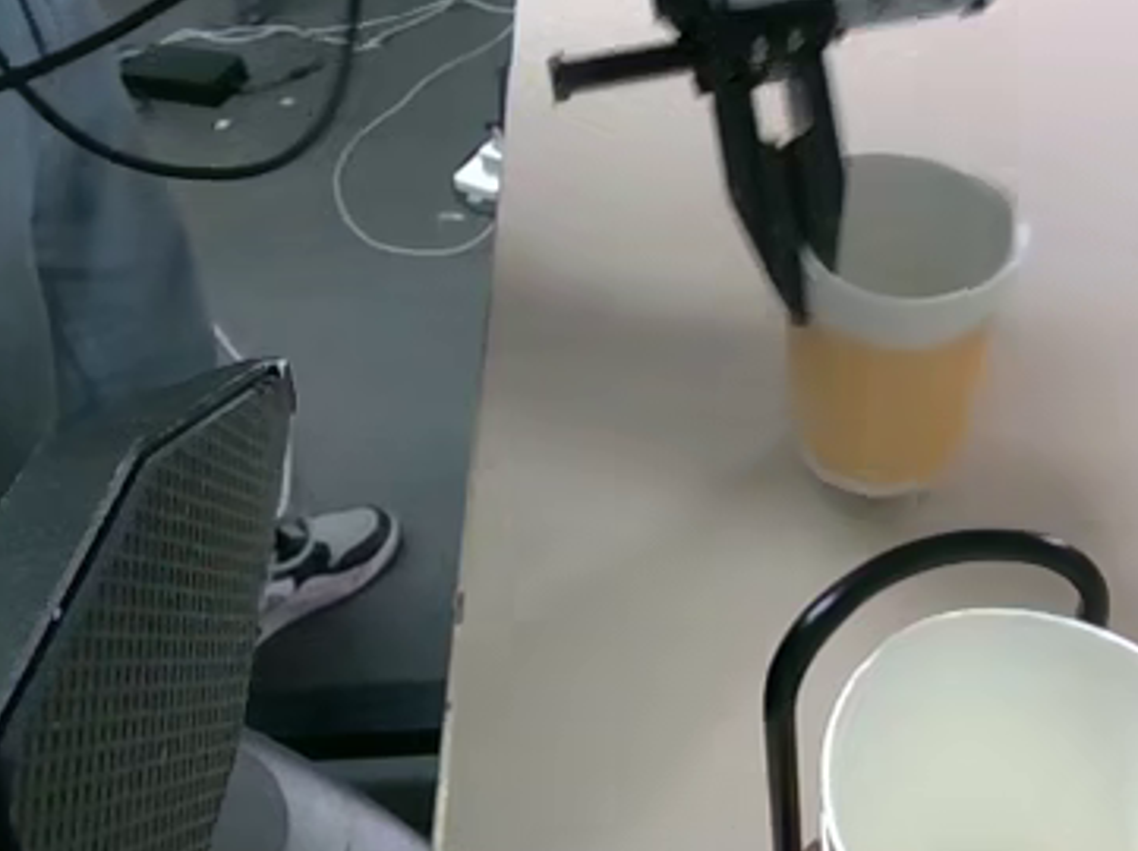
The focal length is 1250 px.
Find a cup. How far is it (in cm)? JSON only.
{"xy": [934, 237], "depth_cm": 37.0}
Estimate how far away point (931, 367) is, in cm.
34.3
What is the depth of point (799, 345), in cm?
36.4
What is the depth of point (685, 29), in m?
0.351
